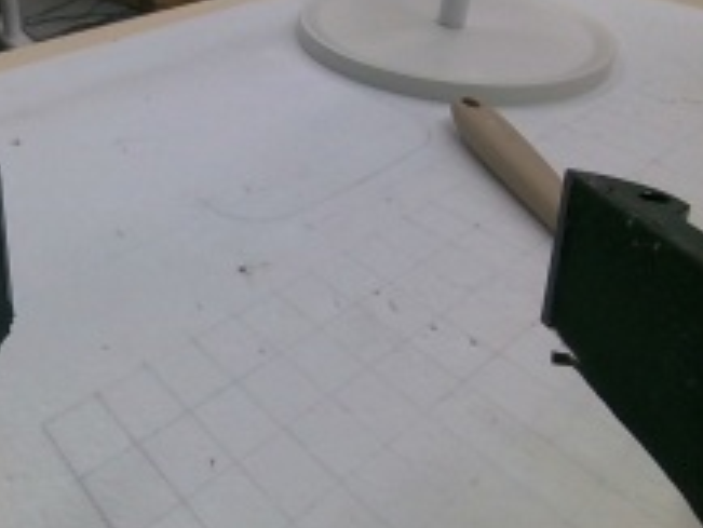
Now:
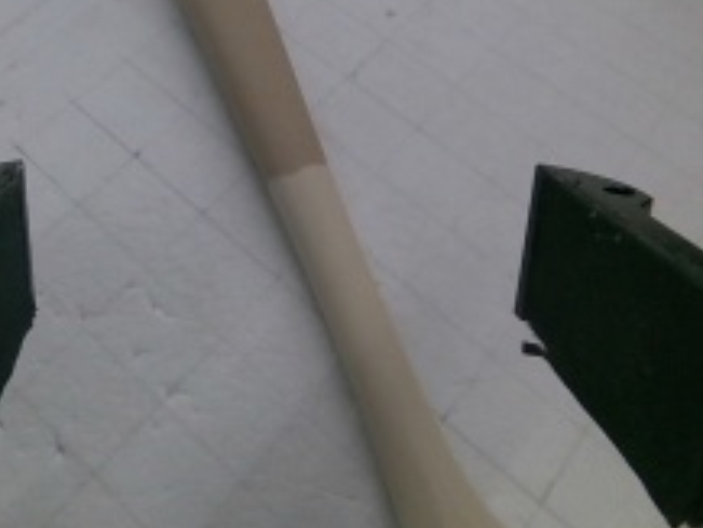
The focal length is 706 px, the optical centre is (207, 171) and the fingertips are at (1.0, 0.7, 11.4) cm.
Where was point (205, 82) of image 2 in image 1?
[510, 198]
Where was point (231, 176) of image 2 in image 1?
[539, 239]
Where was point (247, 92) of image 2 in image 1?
[544, 193]
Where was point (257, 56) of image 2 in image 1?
[546, 177]
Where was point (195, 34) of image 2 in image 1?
[499, 174]
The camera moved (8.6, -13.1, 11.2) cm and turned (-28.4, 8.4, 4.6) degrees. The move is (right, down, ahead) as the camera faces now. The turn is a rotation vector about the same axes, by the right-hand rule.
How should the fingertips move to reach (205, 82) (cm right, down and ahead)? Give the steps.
In image 1: (510, 198)
Lens distortion: small
Without the rotation = (510, 198) rotated by (28.4, -8.4, -4.6) degrees = (406, -191)
Disparity in y = -191 - 82 = -273 px
Pixels from centre = -191 - 171 = -362 px
Depth = (focal length × move down - pixels from centre × move ahead) / disparity = (706 × (-13.1) - (-362) × 11.2) / (-273) = (-9248.6 - (-4054.4)) / (-273) = -5194.2 / (-273) = 19.0 cm
Right of the camera = (x - centre x) × depth / focal length = (205 - 207) × 19.0 / 706 = -0.1 cm
Down from the camera = (y - centre y) × depth / focal length = (82 - 171) × 19.0 / 706 = -2.4 cm
From the fingertips = (right, down, depth) - fingertips = (-0.1, -2.4, 19.0) - (1.0, 0.7, 11.4) = (-1.1, -3.1, 7.6) cm
Is that point where the fingertips would close? no
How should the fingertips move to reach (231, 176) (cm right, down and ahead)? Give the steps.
In image 1: (539, 239)
Lens distortion: small
Without the rotation = (539, 239) rotated by (28.4, -8.4, -4.6) degrees = (431, -146)
Disparity in y = -146 - 176 = -322 px
Pixels from centre = -146 - 171 = -317 px
Depth = (focal length × move down - pixels from centre × move ahead) / disparity = (706 × (-13.1) - (-317) × 11.2) / (-322) = (-9248.6 - (-3550.4)) / (-322) = -5698.2 / (-322) = 17.7 cm
Right of the camera = (x - centre x) × depth / focal length = (231 - 207) × 17.7 / 706 = 0.6 cm
Down from the camera = (y - centre y) × depth / focal length = (176 - 171) × 17.7 / 706 = 0.1 cm
From the fingertips = (right, down, depth) - fingertips = (0.6, 0.1, 17.7) - (1.0, 0.7, 11.4) = (-0.4, -0.6, 6.3) cm
Is that point where the fingertips would close? no
